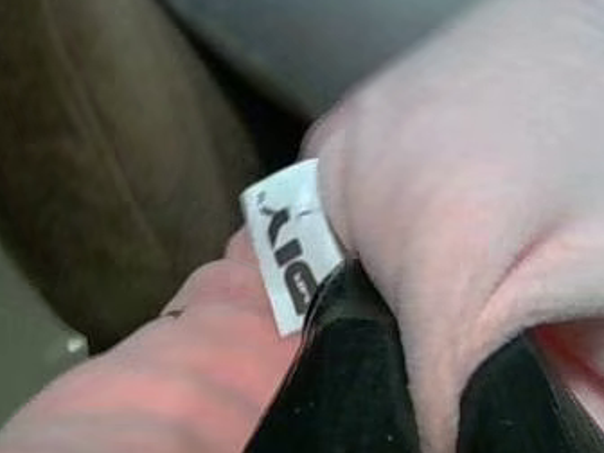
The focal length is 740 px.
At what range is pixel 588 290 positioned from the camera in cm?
8.0

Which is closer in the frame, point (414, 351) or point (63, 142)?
point (414, 351)

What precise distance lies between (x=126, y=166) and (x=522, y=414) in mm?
387

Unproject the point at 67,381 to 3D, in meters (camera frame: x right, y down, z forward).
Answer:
(-0.038, 0.025, 0.121)

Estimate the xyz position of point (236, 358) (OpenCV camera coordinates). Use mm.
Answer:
(-10, 21, 116)

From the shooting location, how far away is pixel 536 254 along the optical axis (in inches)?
3.19

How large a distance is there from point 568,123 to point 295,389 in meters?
0.06

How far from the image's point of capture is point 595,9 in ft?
0.54

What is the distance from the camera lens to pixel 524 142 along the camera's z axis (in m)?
0.10

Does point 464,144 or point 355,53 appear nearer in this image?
point 464,144

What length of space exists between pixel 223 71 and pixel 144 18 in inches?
2.84

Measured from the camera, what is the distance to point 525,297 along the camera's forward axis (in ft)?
0.25

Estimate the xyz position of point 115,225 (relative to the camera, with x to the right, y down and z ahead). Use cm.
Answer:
(-10.5, 0.0, 42.7)

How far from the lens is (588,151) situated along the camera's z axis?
101 millimetres

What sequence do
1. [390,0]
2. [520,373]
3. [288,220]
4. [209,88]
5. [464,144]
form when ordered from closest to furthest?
[520,373]
[464,144]
[288,220]
[390,0]
[209,88]

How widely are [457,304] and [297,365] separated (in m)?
0.02

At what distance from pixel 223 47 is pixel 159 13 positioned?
1.87 inches

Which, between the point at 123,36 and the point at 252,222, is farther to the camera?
the point at 123,36

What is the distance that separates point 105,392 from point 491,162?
65mm

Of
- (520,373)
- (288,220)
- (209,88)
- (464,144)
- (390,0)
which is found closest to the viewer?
(520,373)

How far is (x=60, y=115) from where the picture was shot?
406 millimetres

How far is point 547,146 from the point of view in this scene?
9.9 cm

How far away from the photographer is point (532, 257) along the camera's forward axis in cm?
8.0
